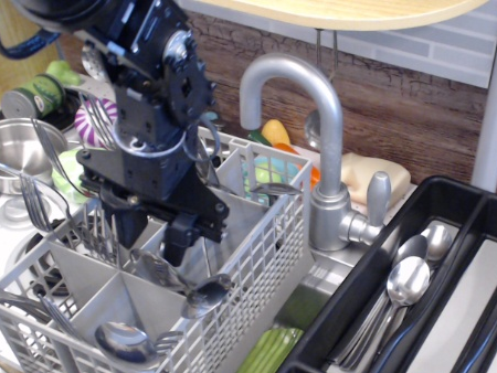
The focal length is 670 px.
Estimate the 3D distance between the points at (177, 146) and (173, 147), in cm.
0.2
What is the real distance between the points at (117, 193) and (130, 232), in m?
0.045
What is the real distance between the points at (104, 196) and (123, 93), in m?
0.094
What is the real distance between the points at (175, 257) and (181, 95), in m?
0.136
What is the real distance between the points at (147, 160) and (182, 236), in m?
0.066
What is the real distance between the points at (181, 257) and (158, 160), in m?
0.091
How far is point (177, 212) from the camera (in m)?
0.431
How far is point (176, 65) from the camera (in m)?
0.325
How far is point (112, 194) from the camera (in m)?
0.425
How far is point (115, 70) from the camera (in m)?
0.355
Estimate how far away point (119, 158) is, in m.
0.424
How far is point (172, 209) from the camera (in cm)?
43.2
